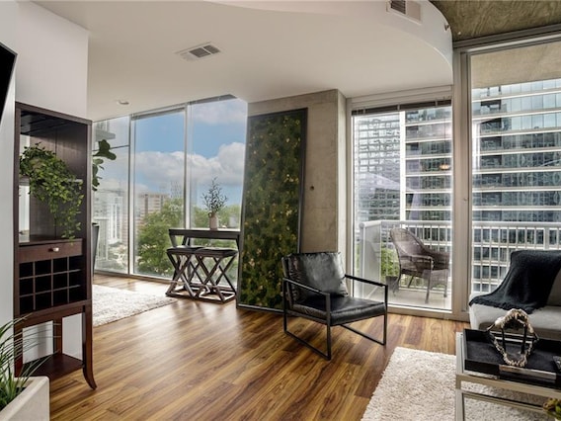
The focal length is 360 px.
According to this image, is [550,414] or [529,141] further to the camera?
[529,141]

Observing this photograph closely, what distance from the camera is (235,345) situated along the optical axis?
318 cm

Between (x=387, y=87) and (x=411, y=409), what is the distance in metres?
3.18

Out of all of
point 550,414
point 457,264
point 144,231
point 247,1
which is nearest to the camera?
point 550,414

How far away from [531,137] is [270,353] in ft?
10.8

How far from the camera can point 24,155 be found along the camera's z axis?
218cm

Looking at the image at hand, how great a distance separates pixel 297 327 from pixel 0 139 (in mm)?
2925

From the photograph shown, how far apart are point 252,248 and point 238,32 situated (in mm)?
2495

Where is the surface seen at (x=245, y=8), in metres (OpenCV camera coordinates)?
(-0.24, -1.39, 2.46)

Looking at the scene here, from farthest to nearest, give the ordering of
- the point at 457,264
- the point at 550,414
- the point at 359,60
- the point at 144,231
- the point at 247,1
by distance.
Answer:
the point at 144,231
the point at 457,264
the point at 359,60
the point at 247,1
the point at 550,414

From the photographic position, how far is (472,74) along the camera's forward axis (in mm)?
3859

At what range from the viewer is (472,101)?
3853 millimetres

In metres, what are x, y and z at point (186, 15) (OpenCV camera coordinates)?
(-0.67, -1.39, 2.54)

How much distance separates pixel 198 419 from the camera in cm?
206

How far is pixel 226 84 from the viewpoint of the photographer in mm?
3946

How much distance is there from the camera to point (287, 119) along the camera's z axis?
4299 mm

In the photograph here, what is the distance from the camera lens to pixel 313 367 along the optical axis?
2.76m

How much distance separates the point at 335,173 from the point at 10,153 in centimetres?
300

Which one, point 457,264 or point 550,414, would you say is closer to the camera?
point 550,414

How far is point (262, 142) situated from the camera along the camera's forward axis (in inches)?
175

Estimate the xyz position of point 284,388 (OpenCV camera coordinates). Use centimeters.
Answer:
(3, 121, 243)

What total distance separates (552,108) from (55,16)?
14.4ft

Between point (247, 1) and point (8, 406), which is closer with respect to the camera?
point (8, 406)
